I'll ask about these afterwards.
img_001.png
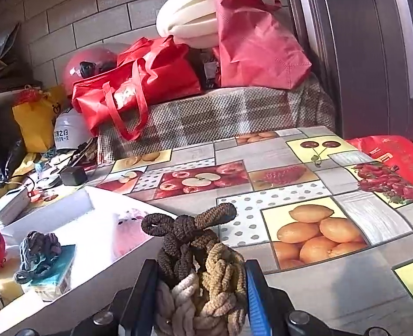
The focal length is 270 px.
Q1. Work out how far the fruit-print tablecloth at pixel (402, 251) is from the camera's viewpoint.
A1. 203mm

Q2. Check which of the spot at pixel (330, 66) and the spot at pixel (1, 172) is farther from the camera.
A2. the spot at pixel (1, 172)

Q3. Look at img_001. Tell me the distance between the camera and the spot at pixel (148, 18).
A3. 1005mm

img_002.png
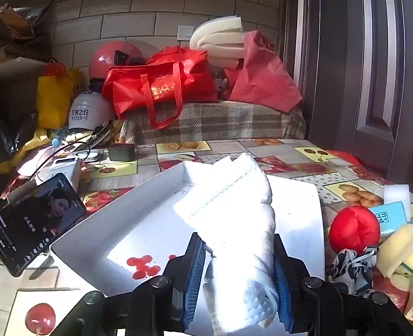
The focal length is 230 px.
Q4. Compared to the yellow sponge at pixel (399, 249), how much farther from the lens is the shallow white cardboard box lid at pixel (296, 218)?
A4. 154mm

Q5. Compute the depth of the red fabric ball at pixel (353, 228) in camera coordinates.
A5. 214mm

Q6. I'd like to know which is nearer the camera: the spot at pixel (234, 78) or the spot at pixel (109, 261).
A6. the spot at pixel (109, 261)

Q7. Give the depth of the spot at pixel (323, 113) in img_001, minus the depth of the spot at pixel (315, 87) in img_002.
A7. -130mm

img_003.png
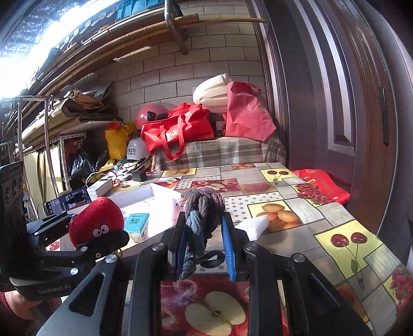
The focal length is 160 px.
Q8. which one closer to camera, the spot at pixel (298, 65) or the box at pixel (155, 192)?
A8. the box at pixel (155, 192)

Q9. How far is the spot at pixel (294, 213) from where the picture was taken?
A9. 311mm

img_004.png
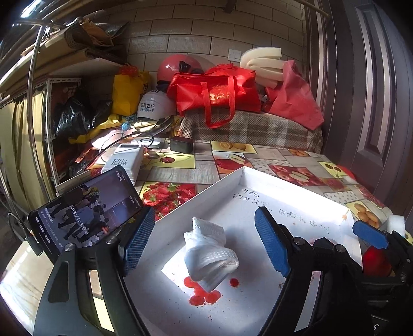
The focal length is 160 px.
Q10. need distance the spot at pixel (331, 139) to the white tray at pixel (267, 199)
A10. 734mm

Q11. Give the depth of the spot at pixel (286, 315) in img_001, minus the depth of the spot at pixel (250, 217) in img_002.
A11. -23mm

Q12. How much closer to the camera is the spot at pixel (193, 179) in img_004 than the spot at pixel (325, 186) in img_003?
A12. 238mm

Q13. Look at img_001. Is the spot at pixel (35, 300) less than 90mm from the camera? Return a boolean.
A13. false

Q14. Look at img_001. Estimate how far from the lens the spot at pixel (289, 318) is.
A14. 73mm

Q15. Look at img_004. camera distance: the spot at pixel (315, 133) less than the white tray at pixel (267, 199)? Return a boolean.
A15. false

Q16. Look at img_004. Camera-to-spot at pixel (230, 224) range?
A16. 222mm

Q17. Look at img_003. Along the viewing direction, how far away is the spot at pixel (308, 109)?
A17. 680mm

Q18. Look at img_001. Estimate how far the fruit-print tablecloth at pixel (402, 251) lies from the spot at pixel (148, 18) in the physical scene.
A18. 1155mm

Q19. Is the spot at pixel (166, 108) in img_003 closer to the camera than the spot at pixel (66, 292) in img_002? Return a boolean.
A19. false

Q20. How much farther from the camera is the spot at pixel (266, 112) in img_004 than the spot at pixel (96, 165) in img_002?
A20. 209mm

